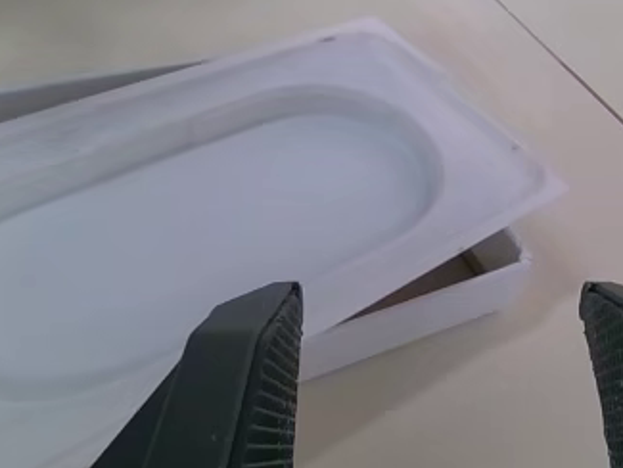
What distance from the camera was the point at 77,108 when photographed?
183 millimetres

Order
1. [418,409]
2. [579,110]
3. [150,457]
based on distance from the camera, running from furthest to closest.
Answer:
1. [579,110]
2. [418,409]
3. [150,457]

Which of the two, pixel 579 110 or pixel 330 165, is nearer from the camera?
pixel 330 165

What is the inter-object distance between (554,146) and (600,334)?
0.548 ft

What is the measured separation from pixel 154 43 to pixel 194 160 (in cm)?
7.4

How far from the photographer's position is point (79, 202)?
17.2 cm

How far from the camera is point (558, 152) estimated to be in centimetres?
24.8

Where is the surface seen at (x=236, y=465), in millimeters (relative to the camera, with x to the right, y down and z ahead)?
(-6, 19, 63)

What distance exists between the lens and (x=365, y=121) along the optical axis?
0.21 metres

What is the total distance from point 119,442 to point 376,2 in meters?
0.25

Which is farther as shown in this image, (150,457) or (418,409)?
(418,409)

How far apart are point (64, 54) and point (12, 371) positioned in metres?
0.12

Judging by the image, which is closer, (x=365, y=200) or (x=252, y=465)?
(x=252, y=465)

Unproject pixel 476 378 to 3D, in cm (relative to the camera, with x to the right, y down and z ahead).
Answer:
(3.9, 3.5, 17.7)

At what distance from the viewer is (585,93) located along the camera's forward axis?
27.4 cm

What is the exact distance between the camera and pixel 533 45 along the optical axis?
28.9 cm

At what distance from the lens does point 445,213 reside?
17.9 cm

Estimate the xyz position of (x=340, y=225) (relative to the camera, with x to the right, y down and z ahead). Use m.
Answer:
(0.007, -0.002, 0.179)

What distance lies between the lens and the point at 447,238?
17.3 cm

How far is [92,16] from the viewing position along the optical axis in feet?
0.82

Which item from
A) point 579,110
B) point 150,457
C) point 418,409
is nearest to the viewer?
point 150,457

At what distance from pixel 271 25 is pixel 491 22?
0.09 metres

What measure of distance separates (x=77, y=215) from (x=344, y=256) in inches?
2.32
